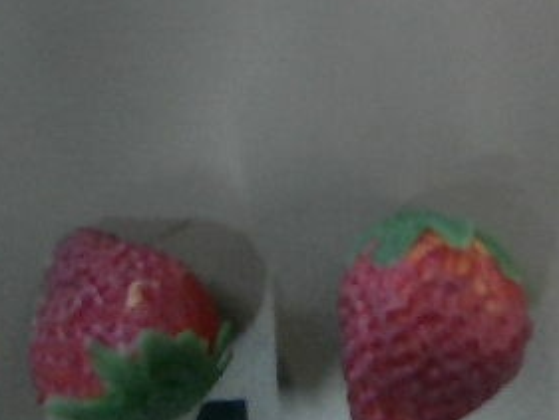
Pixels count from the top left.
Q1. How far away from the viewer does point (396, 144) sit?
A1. ~160 millimeters.

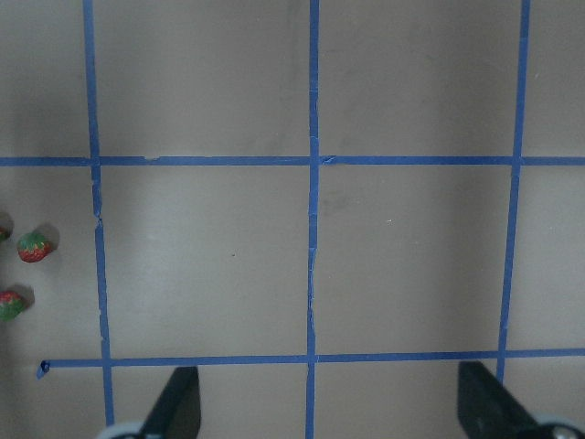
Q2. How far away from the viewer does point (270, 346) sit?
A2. ~514 millimeters.

